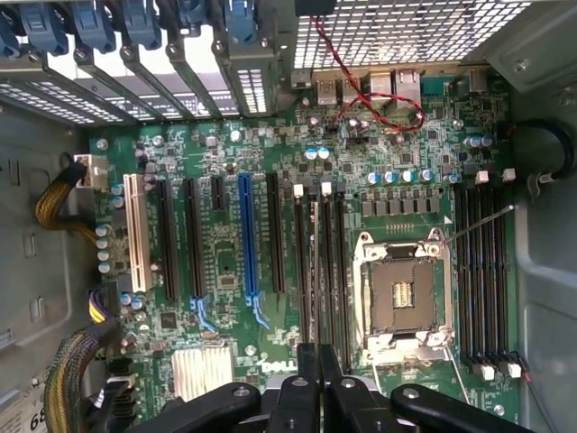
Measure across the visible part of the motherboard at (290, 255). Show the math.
Actual size: about 32.0 cm
Opposite edges: (100, 262), (513, 247)
Size in pixels = sqrt((513 - 100)^2 + (262 - 247)^2) = 413 px
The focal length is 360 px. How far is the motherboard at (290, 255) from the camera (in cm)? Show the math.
Distance from the camera = focal length * actual size / size in pixels = 360 * 32.0 / 413 = 27.9 cm
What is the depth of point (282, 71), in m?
0.23
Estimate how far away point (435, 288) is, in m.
0.28
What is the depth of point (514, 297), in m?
0.28
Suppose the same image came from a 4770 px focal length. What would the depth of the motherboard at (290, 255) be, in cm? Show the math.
Distance from the camera = focal length * actual size / size in pixels = 4770 * 32.0 / 413 = 369.6 cm
